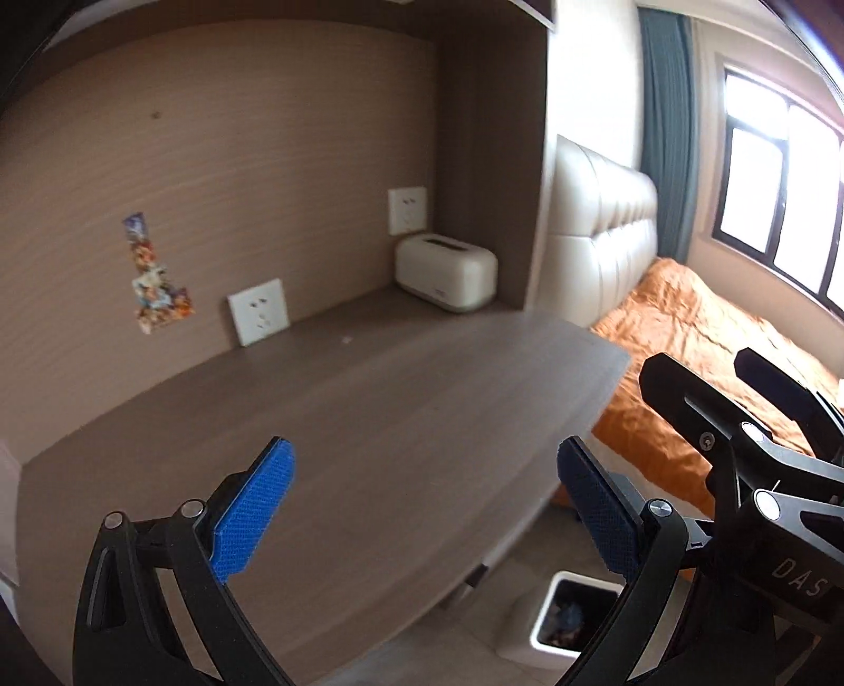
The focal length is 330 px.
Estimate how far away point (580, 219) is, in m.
0.70
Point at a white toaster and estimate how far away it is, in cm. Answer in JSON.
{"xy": [449, 272], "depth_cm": 50.0}
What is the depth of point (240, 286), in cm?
41.5
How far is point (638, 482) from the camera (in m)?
0.65
